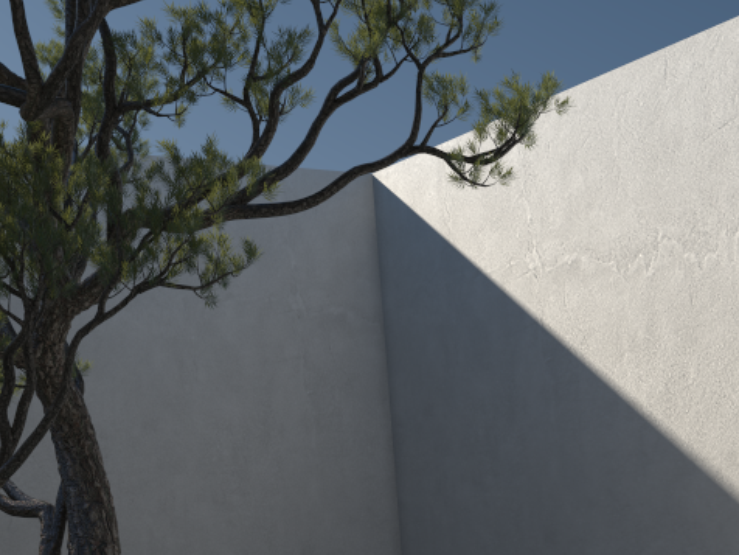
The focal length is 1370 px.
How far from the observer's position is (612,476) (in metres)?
6.38

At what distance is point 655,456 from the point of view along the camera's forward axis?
6.17m

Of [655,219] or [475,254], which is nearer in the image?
[655,219]

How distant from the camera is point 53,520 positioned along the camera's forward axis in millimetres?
3667

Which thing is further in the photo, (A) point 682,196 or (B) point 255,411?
(B) point 255,411

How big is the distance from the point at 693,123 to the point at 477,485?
220 centimetres

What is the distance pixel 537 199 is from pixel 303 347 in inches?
61.6

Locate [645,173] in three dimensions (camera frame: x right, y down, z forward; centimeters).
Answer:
(123, -46, 631)

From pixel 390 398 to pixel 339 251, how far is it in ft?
2.90

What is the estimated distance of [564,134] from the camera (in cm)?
675

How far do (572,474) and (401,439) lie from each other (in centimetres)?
138

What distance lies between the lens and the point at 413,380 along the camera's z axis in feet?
25.1

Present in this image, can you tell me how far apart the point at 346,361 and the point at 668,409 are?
215 cm

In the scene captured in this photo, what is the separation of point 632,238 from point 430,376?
1.62 m

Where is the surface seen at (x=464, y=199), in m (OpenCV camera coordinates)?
(0.50, -0.40, 7.35)

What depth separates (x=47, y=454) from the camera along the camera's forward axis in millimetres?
6601

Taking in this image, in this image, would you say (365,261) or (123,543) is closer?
(123,543)

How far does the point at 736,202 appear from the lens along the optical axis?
5.88 meters

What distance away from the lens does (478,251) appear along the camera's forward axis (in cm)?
723

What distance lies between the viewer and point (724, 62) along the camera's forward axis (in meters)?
5.98

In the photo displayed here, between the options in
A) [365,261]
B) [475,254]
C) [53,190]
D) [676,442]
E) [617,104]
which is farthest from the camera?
[365,261]

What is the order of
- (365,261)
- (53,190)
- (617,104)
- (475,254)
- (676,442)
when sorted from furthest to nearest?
(365,261), (475,254), (617,104), (676,442), (53,190)

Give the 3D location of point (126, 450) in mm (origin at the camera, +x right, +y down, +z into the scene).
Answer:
(-1227, 864, 6845)
